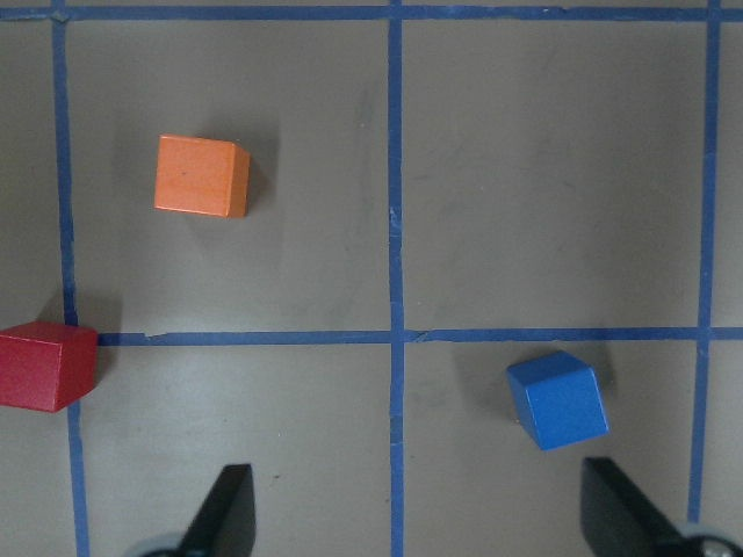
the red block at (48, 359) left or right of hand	left
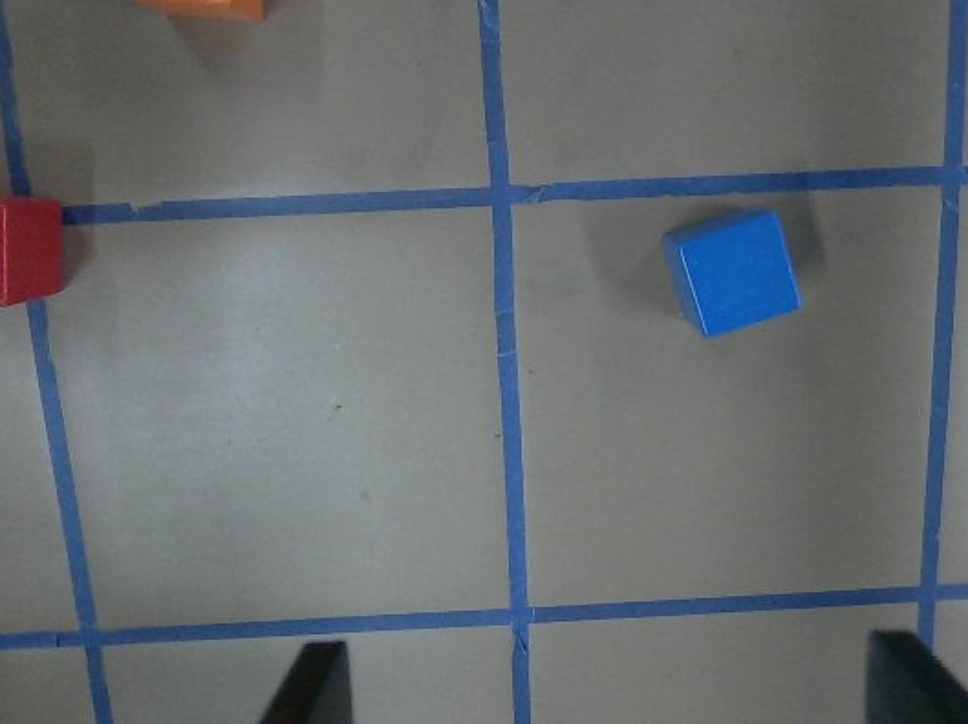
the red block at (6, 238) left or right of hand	left
